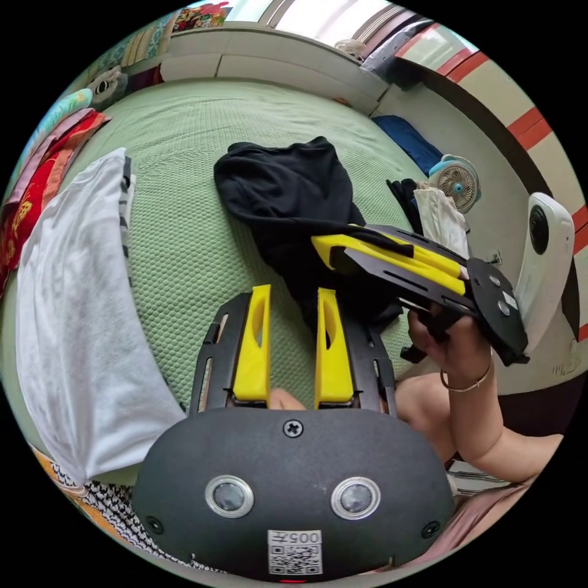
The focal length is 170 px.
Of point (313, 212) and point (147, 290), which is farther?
point (313, 212)

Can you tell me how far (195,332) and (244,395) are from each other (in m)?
0.150

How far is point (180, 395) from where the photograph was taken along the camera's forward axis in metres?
0.155

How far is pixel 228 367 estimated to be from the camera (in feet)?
0.231

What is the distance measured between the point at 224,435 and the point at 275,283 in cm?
19.4

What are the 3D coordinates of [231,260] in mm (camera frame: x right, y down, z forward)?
(-83, -50, 210)

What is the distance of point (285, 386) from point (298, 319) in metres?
0.089

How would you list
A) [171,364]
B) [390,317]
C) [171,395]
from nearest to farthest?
[171,395] → [171,364] → [390,317]

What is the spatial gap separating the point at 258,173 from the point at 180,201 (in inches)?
4.87

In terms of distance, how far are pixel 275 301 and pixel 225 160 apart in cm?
23.4

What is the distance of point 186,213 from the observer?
19.5 cm

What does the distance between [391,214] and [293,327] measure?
40.2cm

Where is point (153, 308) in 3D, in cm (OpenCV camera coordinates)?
(-16.6, 1.1, 16.0)

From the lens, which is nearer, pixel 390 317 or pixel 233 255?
pixel 233 255

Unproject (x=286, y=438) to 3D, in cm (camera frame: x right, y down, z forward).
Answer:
(-0.3, 4.5, 4.4)

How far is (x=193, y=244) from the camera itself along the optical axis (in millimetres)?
191

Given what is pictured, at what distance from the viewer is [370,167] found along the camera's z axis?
0.433m

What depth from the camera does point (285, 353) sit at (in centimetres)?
21.1

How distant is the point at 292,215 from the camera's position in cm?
22.7

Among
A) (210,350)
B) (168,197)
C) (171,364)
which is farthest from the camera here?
(168,197)

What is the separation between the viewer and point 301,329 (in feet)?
0.740

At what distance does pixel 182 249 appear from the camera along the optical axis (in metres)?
0.184

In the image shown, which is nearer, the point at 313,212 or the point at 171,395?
the point at 171,395
